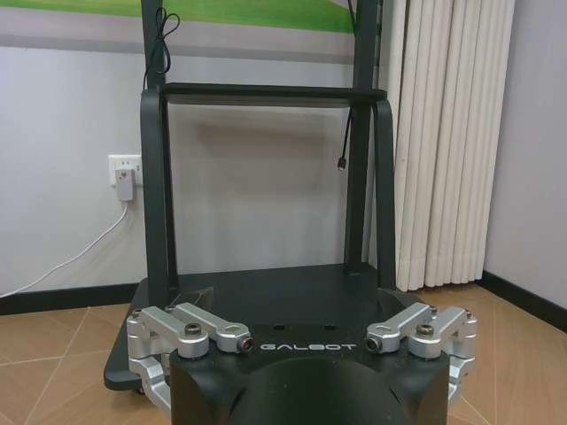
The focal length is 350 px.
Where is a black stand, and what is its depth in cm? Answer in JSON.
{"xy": [331, 283], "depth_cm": 97.1}
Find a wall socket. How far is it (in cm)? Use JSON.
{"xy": [117, 161], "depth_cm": 92.2}
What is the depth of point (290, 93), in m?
0.700
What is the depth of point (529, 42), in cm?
94.3
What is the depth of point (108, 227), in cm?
96.3
